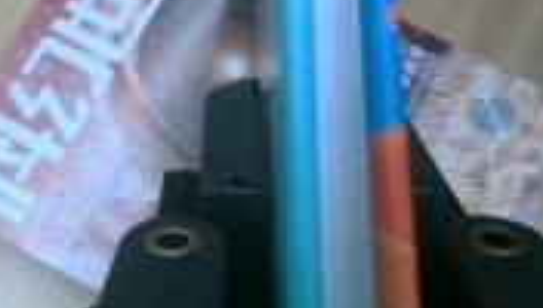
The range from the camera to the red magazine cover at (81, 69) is 12.3 inches.
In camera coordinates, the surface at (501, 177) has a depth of 12.9 inches.
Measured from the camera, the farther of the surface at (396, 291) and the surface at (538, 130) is the surface at (538, 130).
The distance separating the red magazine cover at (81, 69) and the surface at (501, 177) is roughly 8.1 inches.
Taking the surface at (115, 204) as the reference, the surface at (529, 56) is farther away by 3.9 inches.
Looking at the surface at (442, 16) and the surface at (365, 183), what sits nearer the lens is the surface at (365, 183).
